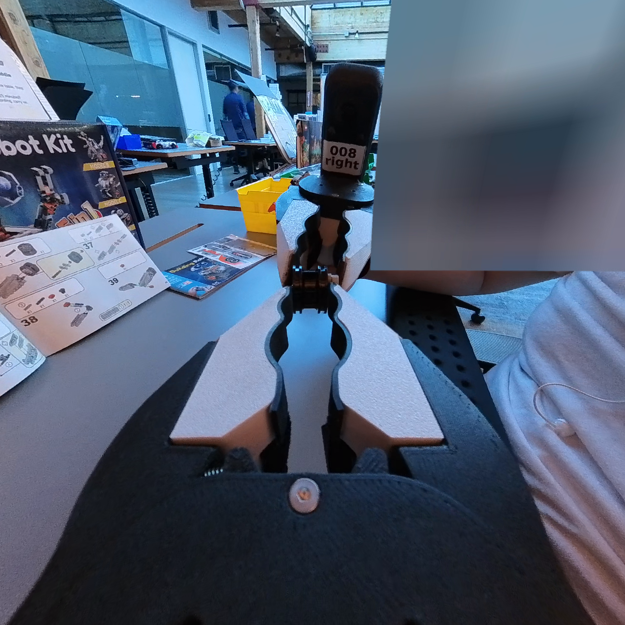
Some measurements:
line length the kit box @ (61,175) to the smaller booklet @ (216,267): 0.24 m
Euclidean pixel (586,527)–the open instruction booklet @ (74,280): 0.52 m
the kit box @ (61,175) depth: 0.32 m
the smaller booklet @ (216,267)-the open instruction booklet @ (74,280) closer to camera: The open instruction booklet
lens-to-pixel (586,527) distance: 0.16 m
farther-by pixel (326,373) vs pixel (617,459): 0.13 m
